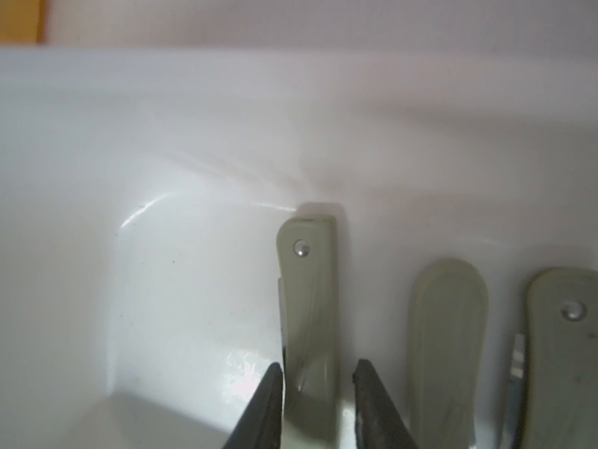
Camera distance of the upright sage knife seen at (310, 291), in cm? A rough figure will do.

Maybe 9 centimetres.

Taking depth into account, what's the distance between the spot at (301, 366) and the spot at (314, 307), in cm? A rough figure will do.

Around 2 centimetres.

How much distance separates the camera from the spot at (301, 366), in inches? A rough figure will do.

3 inches or so.

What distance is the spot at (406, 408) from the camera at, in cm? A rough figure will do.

Maybe 9 centimetres.

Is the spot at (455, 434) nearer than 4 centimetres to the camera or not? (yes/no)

No.

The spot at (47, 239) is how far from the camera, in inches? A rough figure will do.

I'd estimate 5 inches.

